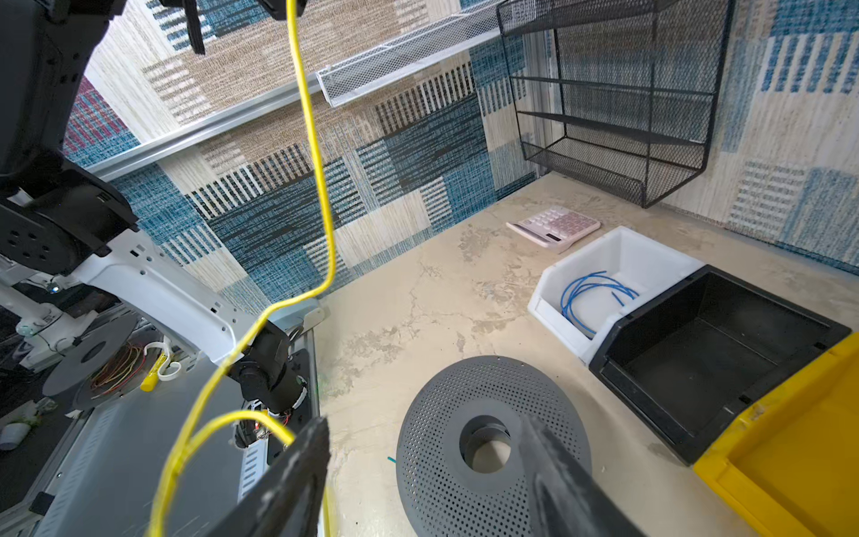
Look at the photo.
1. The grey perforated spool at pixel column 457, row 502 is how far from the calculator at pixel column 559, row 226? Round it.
About 49cm, straight-line.
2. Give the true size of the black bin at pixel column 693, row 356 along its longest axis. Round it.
About 19cm, I think.
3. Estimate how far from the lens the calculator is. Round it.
I'd estimate 61cm.
